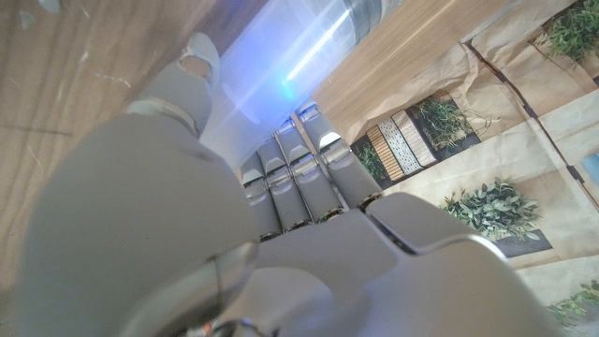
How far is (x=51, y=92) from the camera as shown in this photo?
12.7 centimetres

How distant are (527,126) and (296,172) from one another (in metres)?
0.454

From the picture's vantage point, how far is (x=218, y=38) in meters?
0.152

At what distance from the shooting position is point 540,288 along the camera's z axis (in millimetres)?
345

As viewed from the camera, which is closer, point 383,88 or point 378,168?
point 383,88

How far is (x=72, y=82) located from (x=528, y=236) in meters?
0.594

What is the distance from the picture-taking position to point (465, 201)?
1.295 ft

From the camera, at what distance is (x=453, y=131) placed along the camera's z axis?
0.402 meters

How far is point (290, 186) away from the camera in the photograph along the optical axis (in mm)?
114

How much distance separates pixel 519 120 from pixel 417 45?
213 mm

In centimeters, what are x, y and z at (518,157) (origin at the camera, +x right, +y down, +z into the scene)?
(37.9, -2.4, 35.6)

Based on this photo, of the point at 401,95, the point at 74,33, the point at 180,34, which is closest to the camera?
the point at 74,33

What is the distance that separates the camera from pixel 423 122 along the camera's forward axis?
42.4cm

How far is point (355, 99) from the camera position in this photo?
0.378m

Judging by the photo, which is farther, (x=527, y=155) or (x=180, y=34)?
(x=527, y=155)

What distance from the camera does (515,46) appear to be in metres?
0.366

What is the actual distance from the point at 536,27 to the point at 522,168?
218 millimetres

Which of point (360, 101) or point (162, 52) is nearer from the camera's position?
point (162, 52)

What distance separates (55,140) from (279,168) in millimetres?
170

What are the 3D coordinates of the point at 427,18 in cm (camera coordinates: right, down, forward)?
(17.5, -18.8, 27.7)

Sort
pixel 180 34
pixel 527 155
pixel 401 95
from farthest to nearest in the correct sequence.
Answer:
pixel 401 95 → pixel 527 155 → pixel 180 34

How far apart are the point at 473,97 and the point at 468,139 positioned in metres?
0.071

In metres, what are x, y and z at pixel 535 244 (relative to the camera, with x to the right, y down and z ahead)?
(0.400, 0.109, 0.349)
